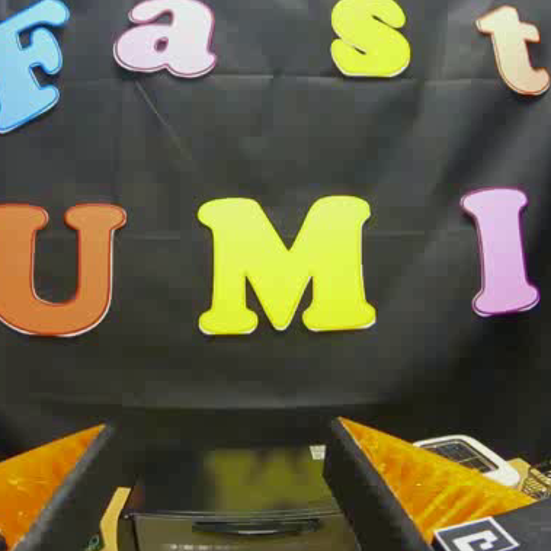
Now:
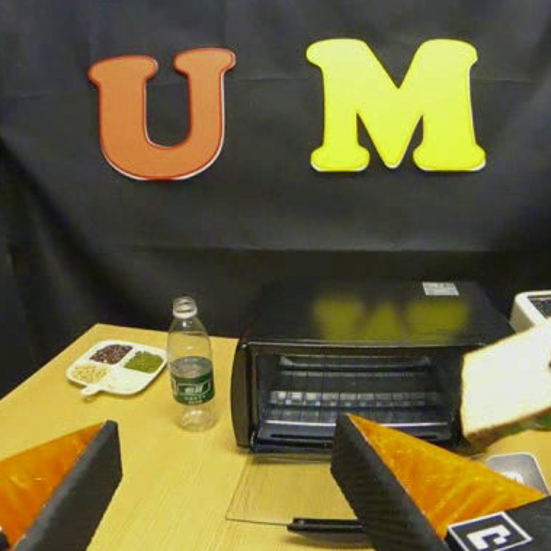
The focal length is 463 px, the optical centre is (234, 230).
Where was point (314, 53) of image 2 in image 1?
[206, 213]
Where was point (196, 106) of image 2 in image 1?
[85, 264]
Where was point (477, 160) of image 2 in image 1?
[367, 318]
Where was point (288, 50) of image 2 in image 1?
[180, 208]
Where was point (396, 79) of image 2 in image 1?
[286, 240]
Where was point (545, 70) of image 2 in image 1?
[440, 219]
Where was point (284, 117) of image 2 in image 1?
[172, 280]
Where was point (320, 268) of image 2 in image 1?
[209, 429]
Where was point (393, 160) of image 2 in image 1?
[281, 322]
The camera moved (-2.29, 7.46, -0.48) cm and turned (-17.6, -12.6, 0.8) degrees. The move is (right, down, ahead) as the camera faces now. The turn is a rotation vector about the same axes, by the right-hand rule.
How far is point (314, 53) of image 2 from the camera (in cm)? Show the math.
Match in image 1: (206, 213)
Lens distortion: too large to triangulate
Estimated depth ~ 78.6 cm
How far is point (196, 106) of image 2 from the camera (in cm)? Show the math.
Match in image 1: (85, 264)
Lens distortion: too large to triangulate
Estimated depth ~ 85.1 cm
